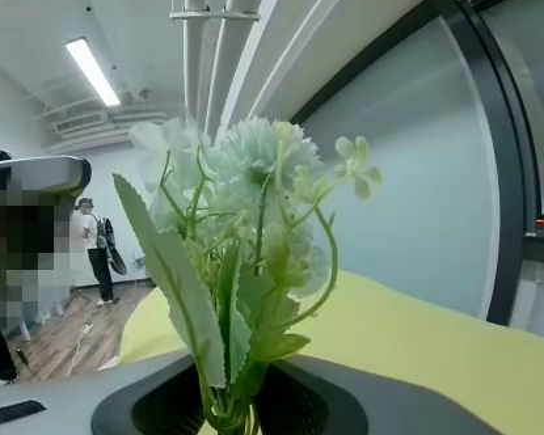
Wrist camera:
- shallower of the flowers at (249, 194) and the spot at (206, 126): the flowers at (249, 194)
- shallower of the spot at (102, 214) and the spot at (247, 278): the spot at (247, 278)
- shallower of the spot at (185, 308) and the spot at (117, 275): the spot at (185, 308)
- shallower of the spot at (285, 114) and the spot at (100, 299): the spot at (285, 114)
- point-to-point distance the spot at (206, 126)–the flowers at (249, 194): 2.2 m
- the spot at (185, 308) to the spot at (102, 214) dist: 3.9 m
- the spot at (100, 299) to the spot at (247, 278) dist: 3.5 m
